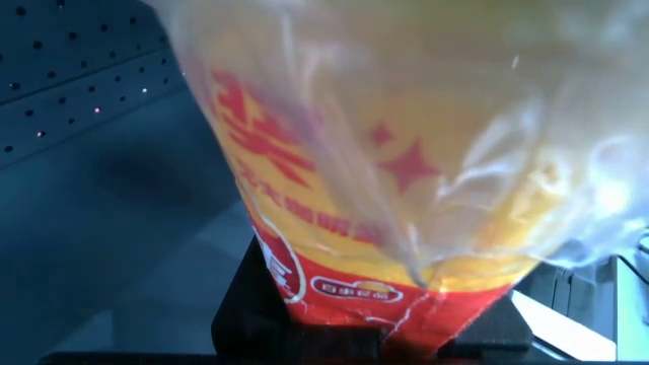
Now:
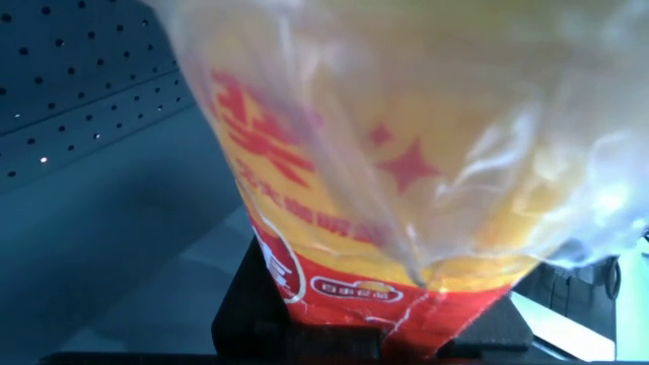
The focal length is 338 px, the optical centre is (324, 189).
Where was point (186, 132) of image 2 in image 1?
[174, 116]
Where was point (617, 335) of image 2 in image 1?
[618, 335]
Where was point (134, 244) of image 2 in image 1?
[116, 241]
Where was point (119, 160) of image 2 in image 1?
[100, 147]
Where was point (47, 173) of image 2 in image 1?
[17, 160]
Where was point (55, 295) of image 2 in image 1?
[26, 299]
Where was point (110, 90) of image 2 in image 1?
[87, 69]
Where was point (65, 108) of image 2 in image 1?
[35, 89]
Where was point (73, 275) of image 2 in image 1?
[47, 276]
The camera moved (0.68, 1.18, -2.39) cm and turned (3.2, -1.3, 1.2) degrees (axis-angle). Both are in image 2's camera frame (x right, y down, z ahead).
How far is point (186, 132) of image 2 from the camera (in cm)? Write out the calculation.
Match in image 1: (174, 116)
Lens distortion: small
With the camera's turn undone = (174, 116) rotated by (-3.2, 1.3, -1.2) degrees = (183, 139)
Shift in y = 139 - 132 = 7 px, too small to triangulate
Depth by eye ≈ 39.0 cm
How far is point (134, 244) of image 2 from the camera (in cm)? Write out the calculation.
Match in image 1: (116, 241)
Lens distortion: small
With the camera's turn undone = (116, 241) rotated by (-3.2, 1.3, -1.2) degrees = (126, 264)
Shift in y = 264 - 244 = 20 px
Pixels from centre = 264 - 189 = 75 px
Depth = (focal length · move down - pixels from centre · move ahead) / shift = (338 · 1.18 - 75 · (-2.39)) / 20 = (398.84 - (-179.25)) / 20 = 578.09 / 20 = 28.9 cm
